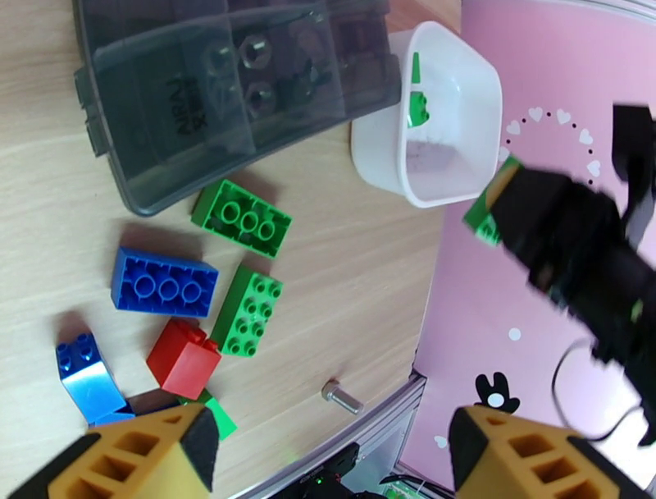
**If the blue lego @ (85, 377) were shoved straight toward the green lego @ (229, 212), which way would it slide in the camera's view, left or right?**
right

**From the camera's view, is the claim 'the green lego @ (229, 212) is not right of the blue lego @ (85, 377)' mistaken?**
yes

**To centre the blue brick @ (151, 283) in a zoomed-in view, which direction should the view window pan, right or left?**
left

**If a banner gradually covered the image from the bottom up, which of the blue brick @ (151, 283) or the red lego @ (183, 359) would be hidden first?**
the red lego

**From the camera's view, which way, right or left, would the blue brick @ (151, 283) need to slide to meet the gripper?**
right

